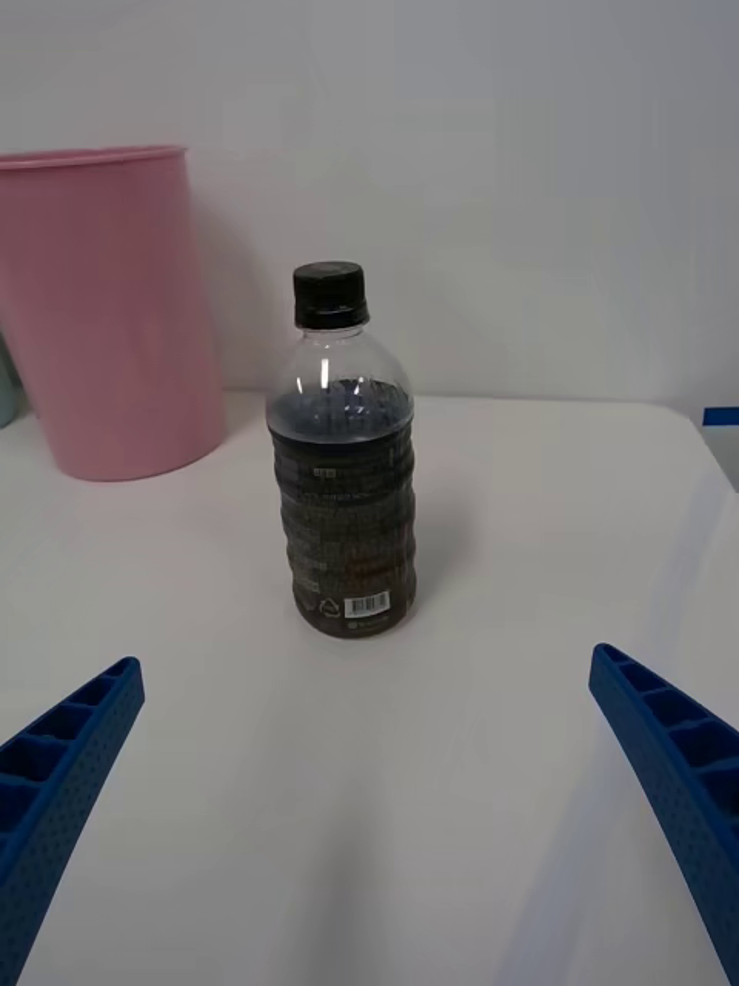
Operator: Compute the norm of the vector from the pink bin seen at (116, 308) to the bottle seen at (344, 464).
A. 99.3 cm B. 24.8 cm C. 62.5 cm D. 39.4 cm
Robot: B
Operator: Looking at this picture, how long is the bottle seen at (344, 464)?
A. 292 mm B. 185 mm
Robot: B
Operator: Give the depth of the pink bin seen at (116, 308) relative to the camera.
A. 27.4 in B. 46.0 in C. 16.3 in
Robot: C
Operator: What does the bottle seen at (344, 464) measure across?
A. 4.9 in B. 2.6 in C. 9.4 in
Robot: B
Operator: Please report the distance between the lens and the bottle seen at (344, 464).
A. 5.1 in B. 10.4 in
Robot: B
